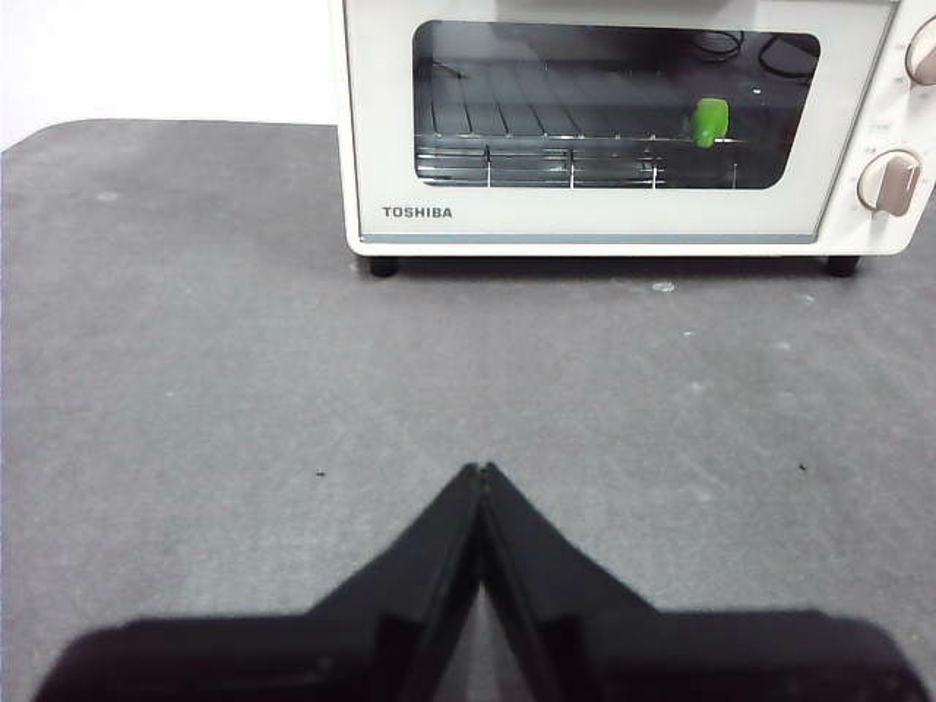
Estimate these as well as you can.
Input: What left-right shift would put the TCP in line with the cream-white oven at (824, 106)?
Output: Right 19.5cm
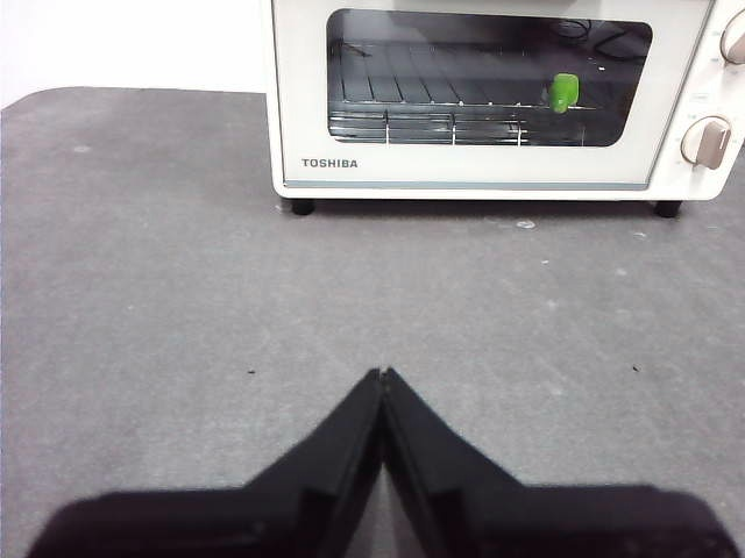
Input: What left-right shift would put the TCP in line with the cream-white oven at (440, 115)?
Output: Right 4.2cm
